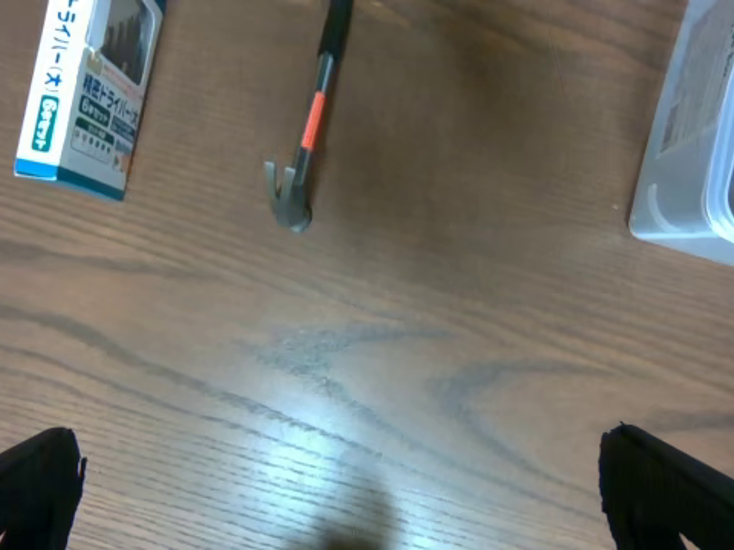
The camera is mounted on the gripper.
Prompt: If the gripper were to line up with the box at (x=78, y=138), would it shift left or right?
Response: Looks like left.

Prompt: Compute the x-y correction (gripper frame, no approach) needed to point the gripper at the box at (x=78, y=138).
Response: Shift 5.5 in left and 1.0 in up.

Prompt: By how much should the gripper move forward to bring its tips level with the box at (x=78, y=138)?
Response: 7.3 in along the approach axis.

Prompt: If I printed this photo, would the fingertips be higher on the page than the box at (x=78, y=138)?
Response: No.

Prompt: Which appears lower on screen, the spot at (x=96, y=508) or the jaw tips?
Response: In the camera image, the spot at (x=96, y=508) appears lower than the jaw tips.

